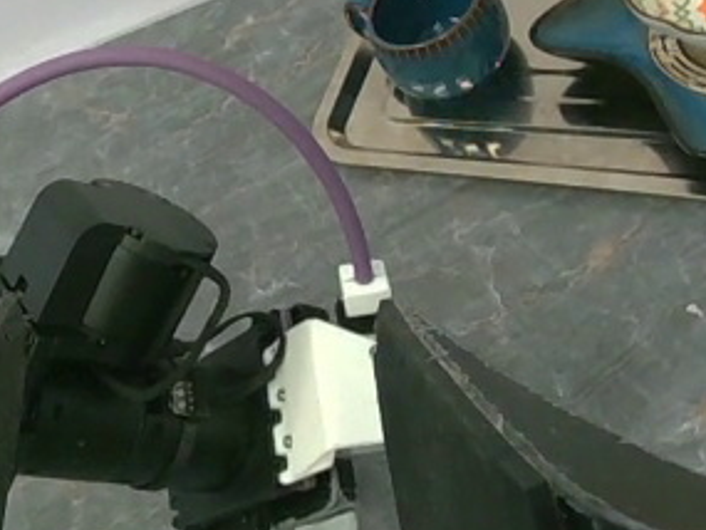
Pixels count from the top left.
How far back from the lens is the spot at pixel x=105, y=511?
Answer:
Around 60 cm.
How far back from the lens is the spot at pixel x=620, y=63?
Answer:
Around 57 cm.
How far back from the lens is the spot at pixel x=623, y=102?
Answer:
Around 59 cm.
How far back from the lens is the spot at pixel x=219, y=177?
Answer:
Around 70 cm.
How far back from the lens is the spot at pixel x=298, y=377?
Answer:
Around 40 cm.
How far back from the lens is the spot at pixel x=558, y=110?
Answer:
Around 61 cm.
